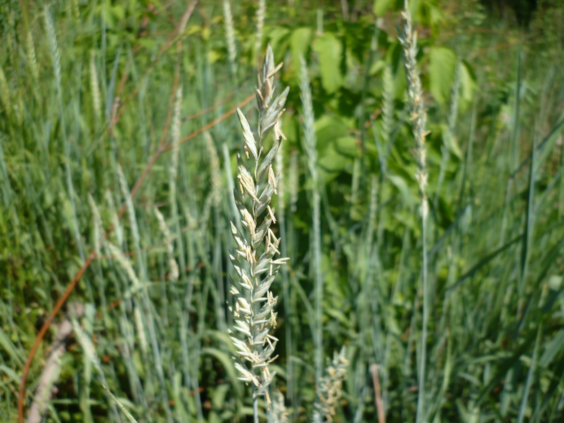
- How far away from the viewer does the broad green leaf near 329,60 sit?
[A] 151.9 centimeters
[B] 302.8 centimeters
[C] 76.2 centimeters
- [C] 76.2 centimeters
